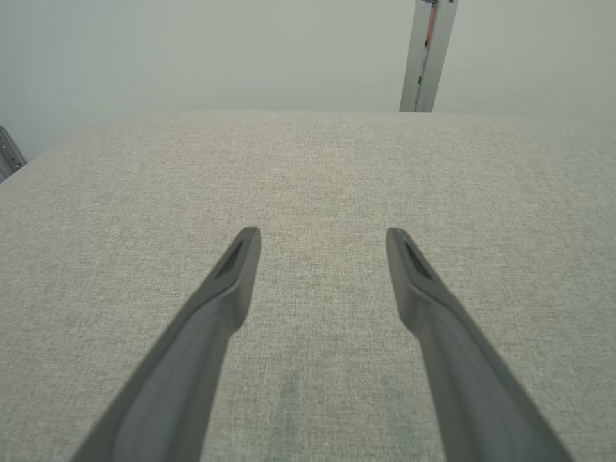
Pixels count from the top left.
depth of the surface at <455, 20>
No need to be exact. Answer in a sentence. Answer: The camera sees the surface at <455, 20> at a depth of 22 in.
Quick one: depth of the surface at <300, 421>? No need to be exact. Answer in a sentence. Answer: The distance between the lens and the surface at <300, 421> is 6 in.
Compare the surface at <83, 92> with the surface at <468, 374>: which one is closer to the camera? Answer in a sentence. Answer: Looking at the surface at <83, 92> and the surface at <468, 374>, the camera sits closer to the surface at <468, 374>.
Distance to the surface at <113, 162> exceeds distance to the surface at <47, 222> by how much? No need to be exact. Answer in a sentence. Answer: In this image, the surface at <113, 162> is behind the surface at <47, 222> by roughly 3 in.
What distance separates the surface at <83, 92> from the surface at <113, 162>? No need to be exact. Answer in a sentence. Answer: The direct distance between the surface at <83, 92> and the surface at <113, 162> works out to 21 in.
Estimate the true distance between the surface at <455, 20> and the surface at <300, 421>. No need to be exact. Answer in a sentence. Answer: Taking depth into account, the surface at <455, 20> and the surface at <300, 421> are 28 in apart.
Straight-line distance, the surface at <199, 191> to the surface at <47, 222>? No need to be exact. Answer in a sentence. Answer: The Euclidean distance from the surface at <199, 191> to the surface at <47, 222> measures 5 in.
